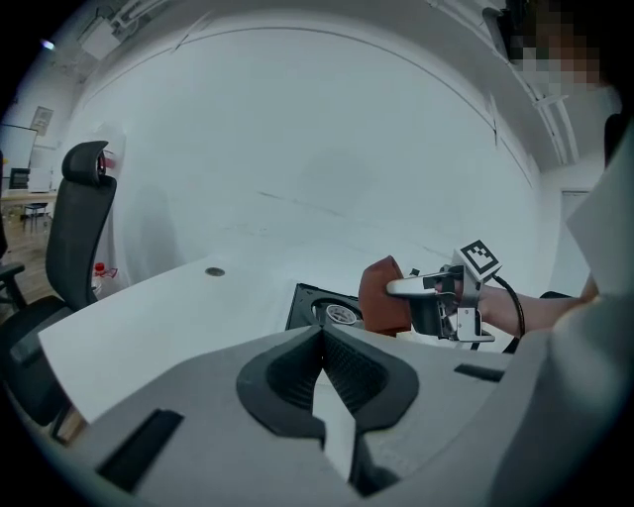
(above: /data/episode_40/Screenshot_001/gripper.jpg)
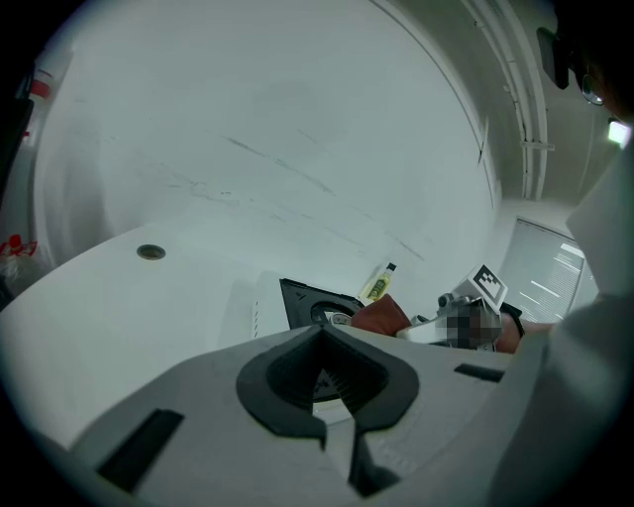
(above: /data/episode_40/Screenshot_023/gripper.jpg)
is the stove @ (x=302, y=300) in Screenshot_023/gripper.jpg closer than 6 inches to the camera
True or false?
false
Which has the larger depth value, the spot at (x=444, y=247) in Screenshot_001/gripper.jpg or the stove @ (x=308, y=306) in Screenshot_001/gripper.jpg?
the spot at (x=444, y=247) in Screenshot_001/gripper.jpg
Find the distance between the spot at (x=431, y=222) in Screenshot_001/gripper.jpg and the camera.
about 23.5 inches
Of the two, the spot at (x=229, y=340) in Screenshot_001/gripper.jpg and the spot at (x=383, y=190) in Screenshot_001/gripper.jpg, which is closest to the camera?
the spot at (x=229, y=340) in Screenshot_001/gripper.jpg
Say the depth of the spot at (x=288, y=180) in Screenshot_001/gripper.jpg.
about 21.0 inches
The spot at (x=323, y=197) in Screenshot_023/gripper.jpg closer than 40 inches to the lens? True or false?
true
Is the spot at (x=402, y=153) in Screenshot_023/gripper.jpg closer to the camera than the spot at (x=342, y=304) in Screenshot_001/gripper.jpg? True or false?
false
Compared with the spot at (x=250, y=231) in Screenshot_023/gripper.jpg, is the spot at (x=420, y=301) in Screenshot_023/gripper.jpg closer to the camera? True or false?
false
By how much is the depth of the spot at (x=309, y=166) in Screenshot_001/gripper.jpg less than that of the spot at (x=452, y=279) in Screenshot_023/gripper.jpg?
22.3 inches
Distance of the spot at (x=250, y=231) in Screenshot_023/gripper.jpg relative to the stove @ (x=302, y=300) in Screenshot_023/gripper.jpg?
about 10.8 inches
